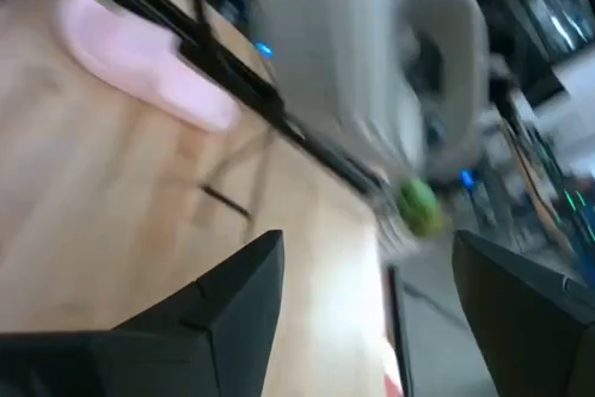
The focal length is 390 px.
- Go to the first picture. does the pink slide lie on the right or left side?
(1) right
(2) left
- (2)
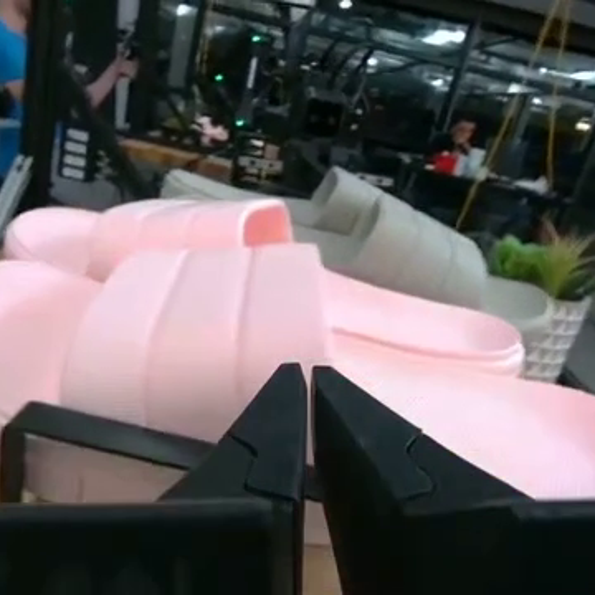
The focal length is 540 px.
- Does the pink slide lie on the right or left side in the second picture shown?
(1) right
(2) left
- (1)
